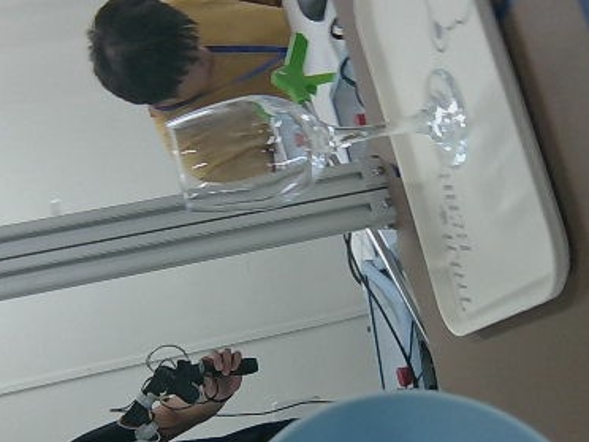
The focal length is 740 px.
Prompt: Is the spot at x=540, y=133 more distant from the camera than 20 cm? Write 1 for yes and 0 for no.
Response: 1

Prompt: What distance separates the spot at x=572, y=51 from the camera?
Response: 36.2 cm.

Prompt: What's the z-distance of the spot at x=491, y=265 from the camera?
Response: 50.6 cm.

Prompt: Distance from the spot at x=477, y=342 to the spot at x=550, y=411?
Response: 11.3 cm.

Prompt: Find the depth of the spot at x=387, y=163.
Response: 69.6 cm.

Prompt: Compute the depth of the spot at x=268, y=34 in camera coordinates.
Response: 163.6 cm.

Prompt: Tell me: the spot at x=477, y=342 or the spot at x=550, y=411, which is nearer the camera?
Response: The spot at x=550, y=411.

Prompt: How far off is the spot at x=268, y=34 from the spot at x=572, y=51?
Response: 132.6 cm.

